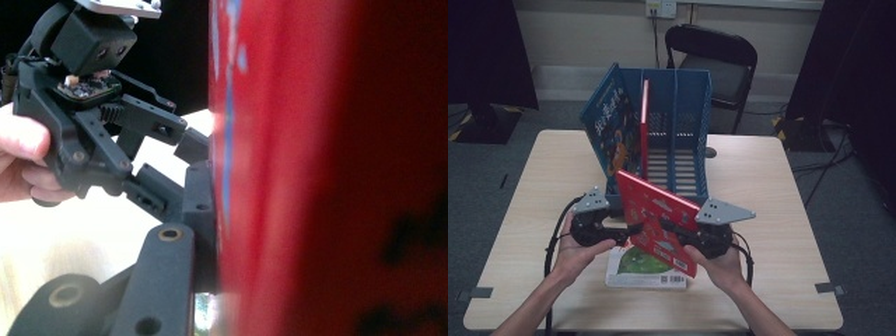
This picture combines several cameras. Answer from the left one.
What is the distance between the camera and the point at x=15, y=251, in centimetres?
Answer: 30 centimetres.
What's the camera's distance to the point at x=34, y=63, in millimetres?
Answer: 168 millimetres or so.
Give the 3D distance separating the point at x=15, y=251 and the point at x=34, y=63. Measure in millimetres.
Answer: Roughly 225 millimetres in a straight line.
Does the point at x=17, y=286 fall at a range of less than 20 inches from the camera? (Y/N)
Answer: Y
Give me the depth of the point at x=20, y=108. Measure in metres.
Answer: Roughly 0.16 metres from the viewpoint.
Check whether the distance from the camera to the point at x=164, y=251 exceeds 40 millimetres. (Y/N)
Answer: Y
